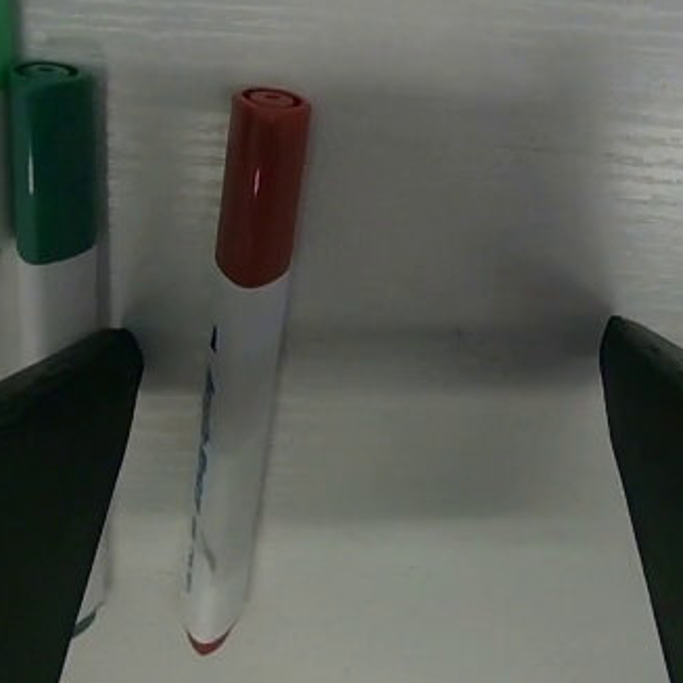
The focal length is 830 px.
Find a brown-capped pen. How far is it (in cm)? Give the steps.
Pixel: (243, 422)
Edge pixels: (208, 367), (278, 375)
Apparent size = sqrt((278 - 208)**2 + (375 - 367)**2) = 70 px
Real size ~ 1.3 cm
Distance = focal length * real size / apparent size = 830 * 1.3 / 70 = 15.4 cm
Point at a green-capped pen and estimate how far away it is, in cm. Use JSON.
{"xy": [55, 168], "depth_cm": 12.6}
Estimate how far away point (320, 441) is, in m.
0.160
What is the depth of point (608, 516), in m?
0.172
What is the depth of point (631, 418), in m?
0.131
